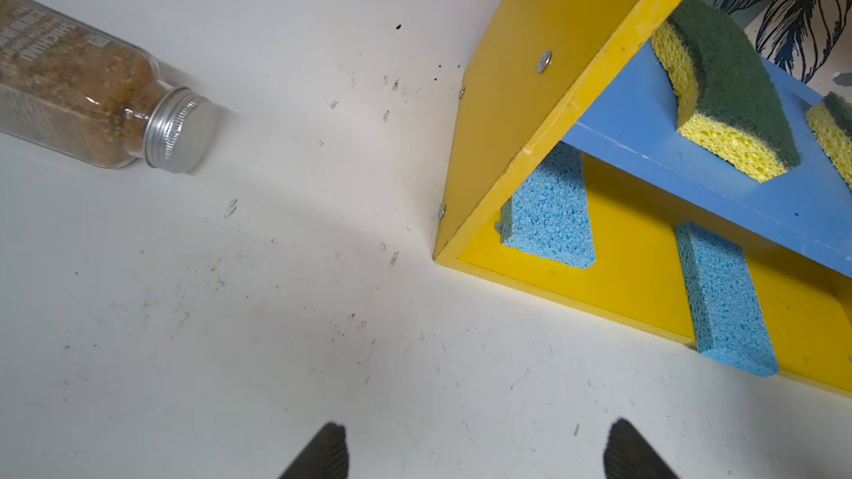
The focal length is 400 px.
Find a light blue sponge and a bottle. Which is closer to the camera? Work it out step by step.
Light blue sponge: pixel (733, 338), depth ≈ 33.0 cm
Bottle: pixel (12, 66), depth ≈ 17.2 cm
Depths: 17.2 < 33.0
Answer: bottle
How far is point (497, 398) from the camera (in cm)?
24.6
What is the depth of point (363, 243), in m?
0.258
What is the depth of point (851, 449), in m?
0.370
